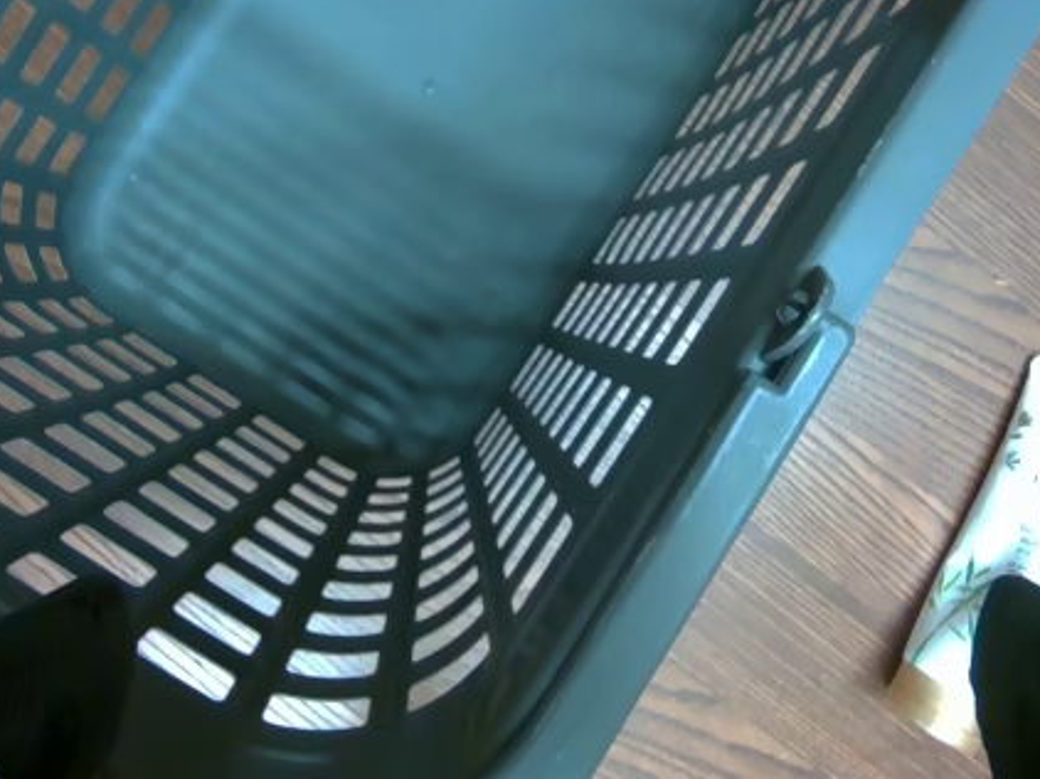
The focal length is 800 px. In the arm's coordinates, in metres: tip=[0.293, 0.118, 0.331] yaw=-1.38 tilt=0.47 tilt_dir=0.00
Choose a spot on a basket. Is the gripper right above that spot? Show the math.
Basket: at (735, 388)
Going straight down, the gripper lands at: (478, 404)
Error right in the picture ≈ 0.038 m
Error up in the picture ≈ 0.026 m
Picture right, in the arm's axes = (cos(yaw), sin(yaw)) = (cos(-1.38), sin(-1.38)) = (0.190, -0.982)
Picture up, in the arm's axes = (-sin(yaw), cos(yaw)) = (0.982, 0.190)
Move = error right · picture right + error up · picture up = 0.038 · (0.190, -0.982) + 0.026 · (0.982, 0.190) = (0.033, -0.032) m
Target = tip + move = (0.293, 0.118) + (0.033, -0.032) = (0.326, 0.086) m
Length of the move = √(0.033² + (-0.032)²) = 0.046 m
Lined up (within 0.02 m)? 0.046 ≥ 0.02, so no
